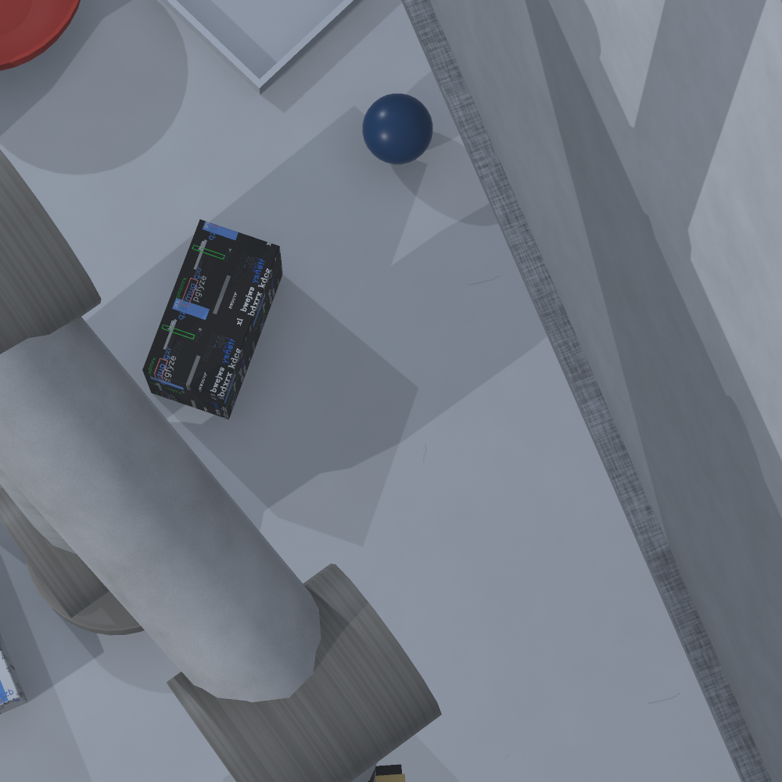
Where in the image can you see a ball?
(397, 128)

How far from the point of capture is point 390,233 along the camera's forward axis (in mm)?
1836

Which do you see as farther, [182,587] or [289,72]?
[289,72]

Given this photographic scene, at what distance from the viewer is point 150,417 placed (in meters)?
1.163

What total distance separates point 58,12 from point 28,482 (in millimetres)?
799

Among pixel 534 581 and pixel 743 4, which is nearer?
pixel 743 4

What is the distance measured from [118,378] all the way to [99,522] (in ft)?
0.242

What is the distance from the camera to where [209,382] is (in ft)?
5.657

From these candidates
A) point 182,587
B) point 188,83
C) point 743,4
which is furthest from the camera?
point 188,83

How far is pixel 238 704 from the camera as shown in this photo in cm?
122.2

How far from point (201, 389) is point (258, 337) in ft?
0.334

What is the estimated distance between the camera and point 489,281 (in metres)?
1.828

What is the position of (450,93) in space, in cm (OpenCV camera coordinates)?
(6.8, -33.9, 259.8)

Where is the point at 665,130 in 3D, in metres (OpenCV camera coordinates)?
(0.222, -0.210, 1.841)

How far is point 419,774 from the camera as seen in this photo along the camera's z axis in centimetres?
173.8

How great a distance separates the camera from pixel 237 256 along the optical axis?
1.747 meters

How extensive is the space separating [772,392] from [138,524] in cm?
80.5

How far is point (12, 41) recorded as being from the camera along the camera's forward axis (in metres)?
1.862
